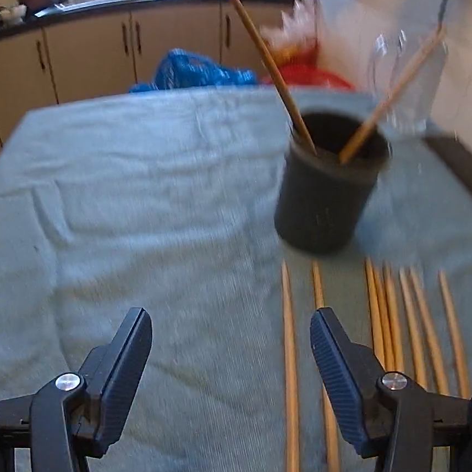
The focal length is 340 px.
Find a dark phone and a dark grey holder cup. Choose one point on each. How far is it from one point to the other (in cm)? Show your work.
Dark phone: at (453, 152), depth ≈ 42.0 cm
Dark grey holder cup: at (322, 199), depth ≈ 24.1 cm
Offset in the image plane ≈ 28.2 cm
Depth offset = 42.0 - 24.1 = 17.9 cm
Straight-line distance = √(offset in the image plane² + depth offset²) = √(28.2² + 17.9²) = 33.4 cm
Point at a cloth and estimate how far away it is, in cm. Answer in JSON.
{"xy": [108, 207], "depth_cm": 31.3}
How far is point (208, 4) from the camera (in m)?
1.130
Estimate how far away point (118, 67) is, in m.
1.231
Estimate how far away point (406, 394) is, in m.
0.068
